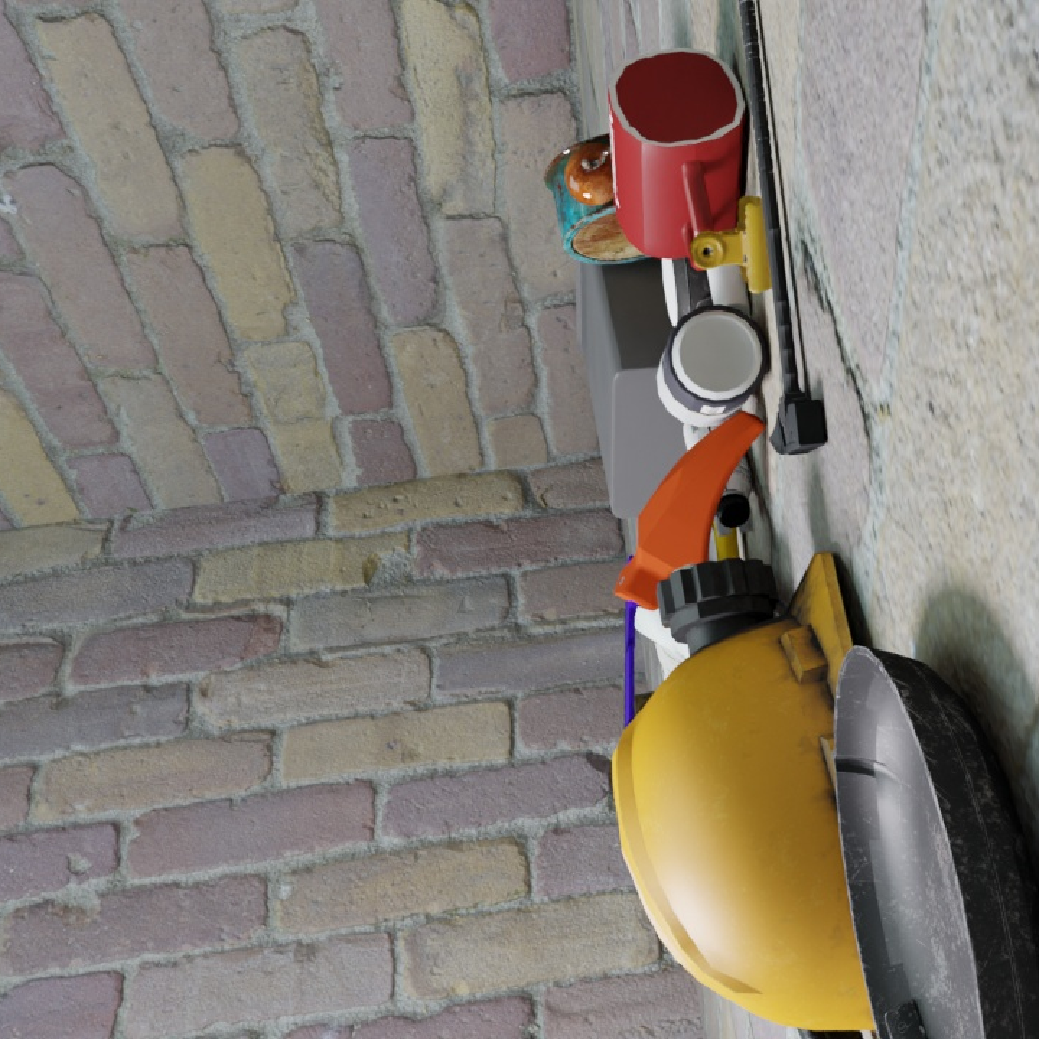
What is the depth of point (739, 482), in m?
0.954
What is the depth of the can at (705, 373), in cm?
87.4
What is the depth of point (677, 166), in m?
0.782
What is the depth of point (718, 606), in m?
0.914
